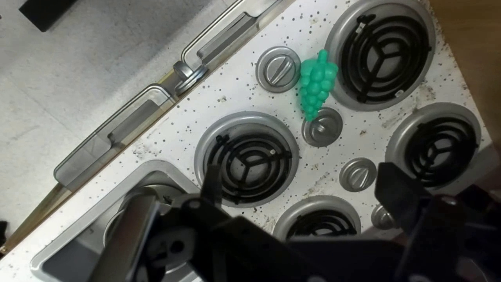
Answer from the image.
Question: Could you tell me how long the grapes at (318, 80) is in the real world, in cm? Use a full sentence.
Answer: At full length, the grapes at (318, 80) measures close to 8.4 centimetres.

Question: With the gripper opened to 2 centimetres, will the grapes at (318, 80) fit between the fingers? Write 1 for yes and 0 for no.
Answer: 0

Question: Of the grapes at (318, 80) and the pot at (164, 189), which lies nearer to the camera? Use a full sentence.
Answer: In the depth comparison of the grapes at (318, 80) and the pot at (164, 189), the closer one is the grapes.

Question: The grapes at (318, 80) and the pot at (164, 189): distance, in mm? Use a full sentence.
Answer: The direct distance between the grapes at (318, 80) and the pot at (164, 189) works out to 251 millimetres.

